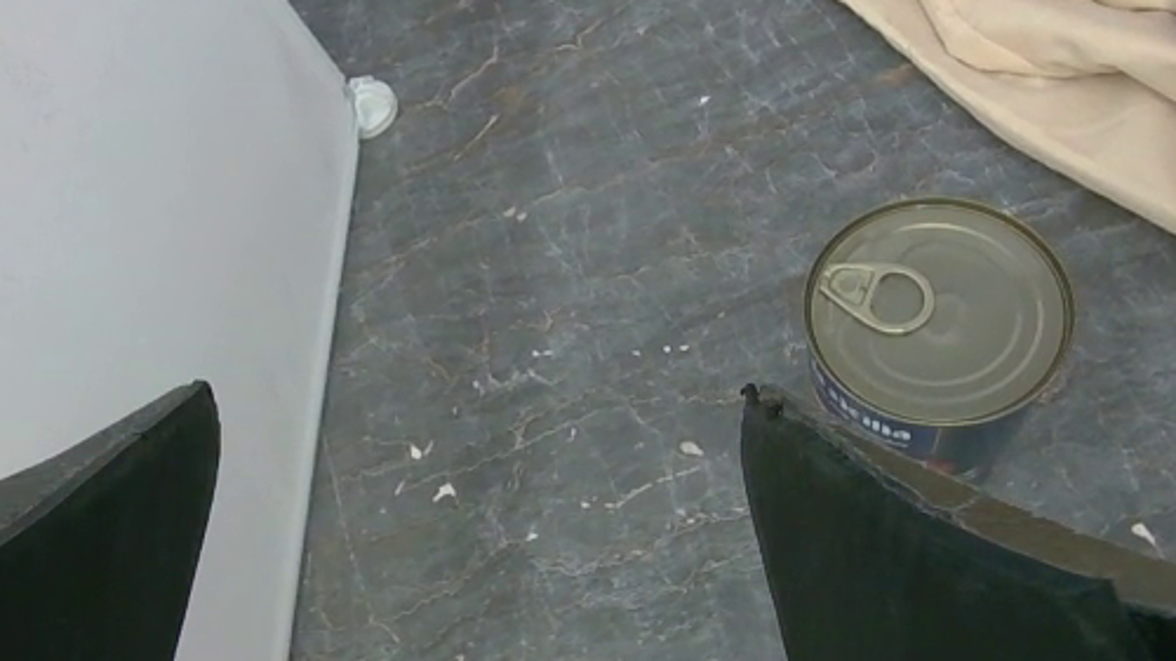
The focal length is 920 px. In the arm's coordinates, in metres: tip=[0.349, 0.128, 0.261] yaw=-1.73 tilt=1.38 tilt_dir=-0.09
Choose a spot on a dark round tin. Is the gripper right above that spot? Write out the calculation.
Dark round tin: at (939, 302)
Where the gripper would land: (695, 633)
Gap right in the picture: about 0.097 m
Gap up in the picture: about 0.075 m
Picture right, in the arm's axes = (cos(yaw), sin(yaw)) = (cos(-1.73), sin(-1.73)) = (-0.159, -0.987)
Picture up, in the arm's axes = (-sin(yaw), cos(yaw)) = (0.987, -0.159)
Move = gap right * picture right + gap up * picture up = 0.097 * (-0.159, -0.987) + 0.075 * (0.987, -0.159) = (0.059, -0.108) m
Goal = tip + move = (0.349, 0.128) + (0.059, -0.108) = (0.408, 0.020) m
Length of the move = sqrt(0.059^2 + (-0.108)^2) = 0.123 m
Lined up (within 0.02 m)? 0.123 >= 0.02, so no
